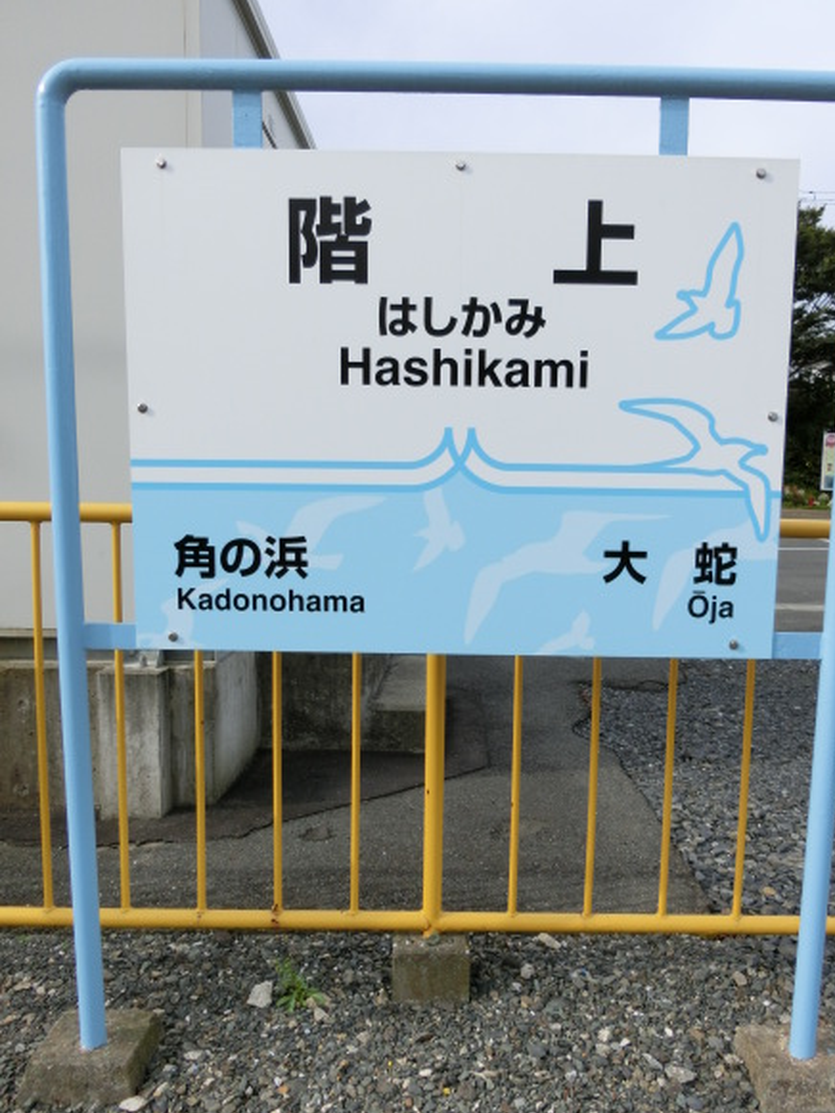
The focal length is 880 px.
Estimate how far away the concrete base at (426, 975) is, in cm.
213.7
